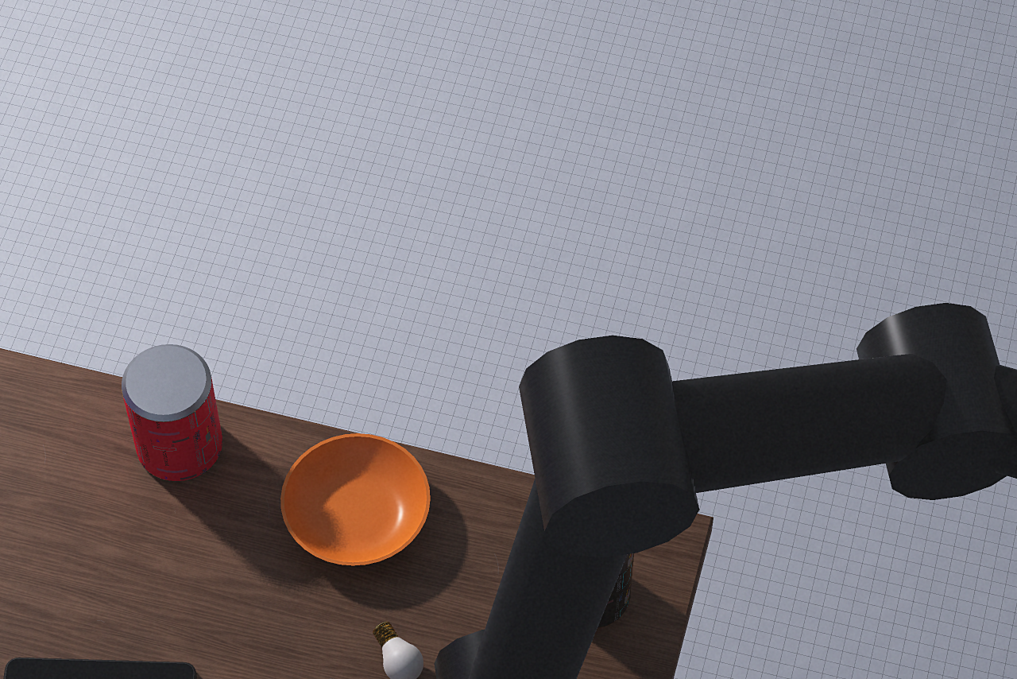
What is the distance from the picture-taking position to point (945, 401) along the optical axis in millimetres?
1908

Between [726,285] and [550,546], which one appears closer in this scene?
[550,546]

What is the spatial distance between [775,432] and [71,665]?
70.0 cm

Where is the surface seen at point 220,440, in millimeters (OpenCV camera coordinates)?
(-245, 85, 2296)

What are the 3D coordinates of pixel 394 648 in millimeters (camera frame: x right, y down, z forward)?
(-92, 249, 2182)

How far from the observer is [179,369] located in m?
2.225

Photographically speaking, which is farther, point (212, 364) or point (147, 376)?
point (212, 364)

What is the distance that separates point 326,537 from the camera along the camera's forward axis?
7.420 ft

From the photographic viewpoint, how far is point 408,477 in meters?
2.279

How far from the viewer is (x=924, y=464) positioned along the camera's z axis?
192.7 cm

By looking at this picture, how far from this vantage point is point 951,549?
318.3 cm

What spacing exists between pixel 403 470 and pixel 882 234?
1.288 meters

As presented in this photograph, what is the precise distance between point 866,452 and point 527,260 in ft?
5.106

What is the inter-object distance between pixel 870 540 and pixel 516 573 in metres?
1.402

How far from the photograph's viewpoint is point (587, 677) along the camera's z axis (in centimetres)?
220.1

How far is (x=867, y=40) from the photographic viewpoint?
3578 mm

